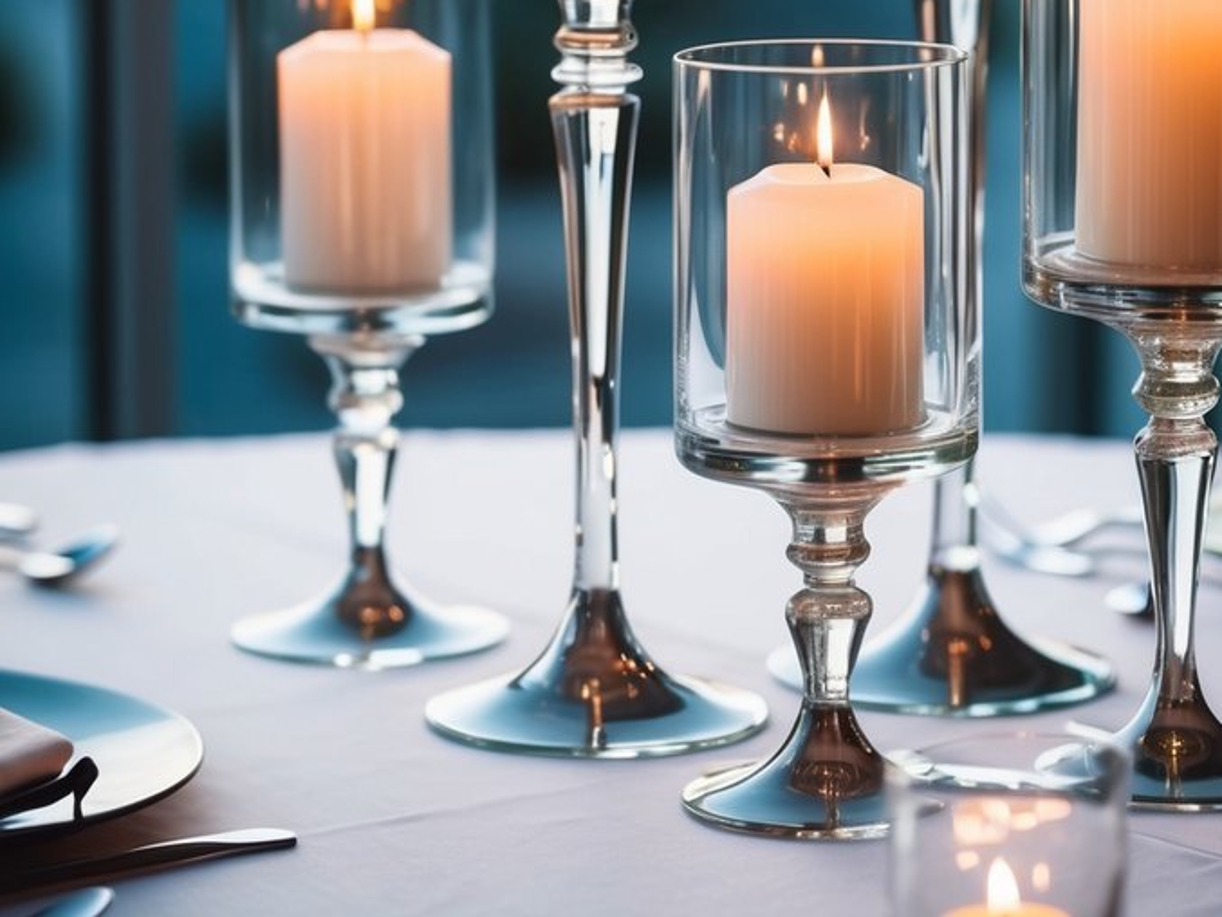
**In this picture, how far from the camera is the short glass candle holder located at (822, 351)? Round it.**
1.4 metres

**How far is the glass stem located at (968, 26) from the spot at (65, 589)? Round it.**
0.4 metres

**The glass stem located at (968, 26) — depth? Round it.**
1.7 metres

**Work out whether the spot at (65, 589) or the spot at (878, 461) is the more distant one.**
the spot at (65, 589)

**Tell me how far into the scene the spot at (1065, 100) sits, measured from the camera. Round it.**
1.5 metres

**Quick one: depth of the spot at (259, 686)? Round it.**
1.6 metres

